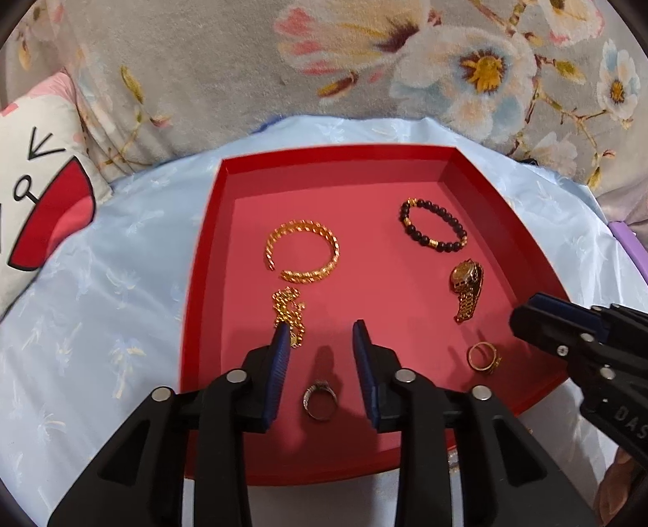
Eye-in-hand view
Less than 10 in between the lens and the spot at [322, 259]?
Answer:
yes
The spot at [397, 267] and the spot at [415, 193]: which one is nearer to the camera?
Answer:
spot at [397, 267]
How far off is the spot at [427, 183] from whoever took this picture, in inches? Just the number.
Answer:
10.3
What's the distance from my viewpoint to the spot at [422, 86], in inches? Just the number.
Answer:
10.0
From the camera's point of view, is the spot at [182, 210] or the spot at [274, 409] farther away?
Answer:
spot at [182, 210]
Please give distance of the spot at [182, 210] from the spot at [422, 86]. (in inches) Just the number.
Answer:
13.0
